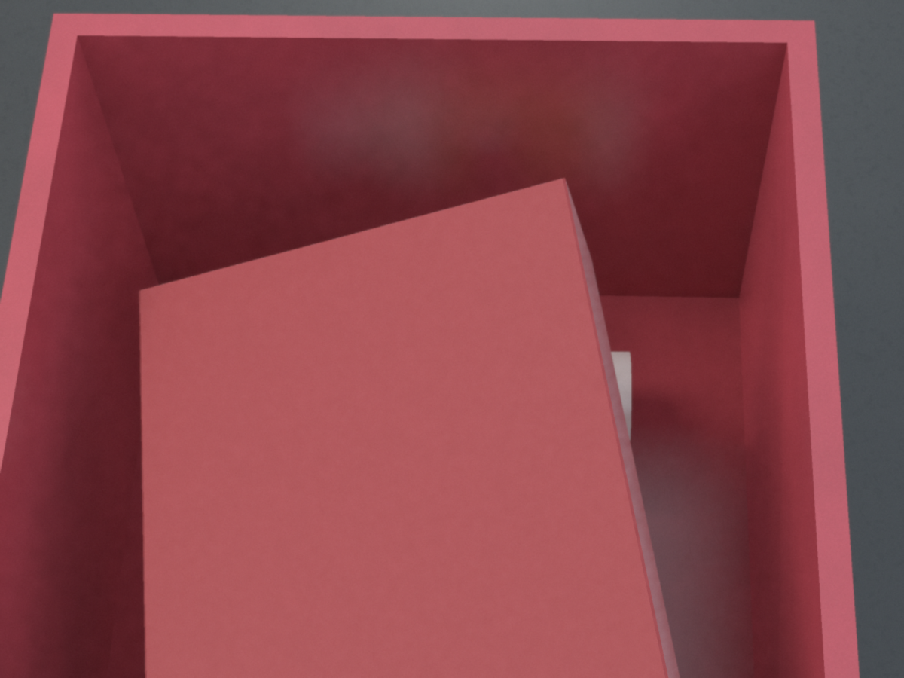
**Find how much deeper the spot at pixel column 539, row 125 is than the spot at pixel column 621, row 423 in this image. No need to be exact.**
It's 100 millimeters deeper.

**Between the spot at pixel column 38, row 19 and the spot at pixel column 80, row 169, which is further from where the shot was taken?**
The farther one is the spot at pixel column 38, row 19.

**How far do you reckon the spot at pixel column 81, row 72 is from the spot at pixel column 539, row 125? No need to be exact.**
Looks like 162 millimeters.

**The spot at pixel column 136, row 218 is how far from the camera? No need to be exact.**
I'd estimate 743 millimeters.

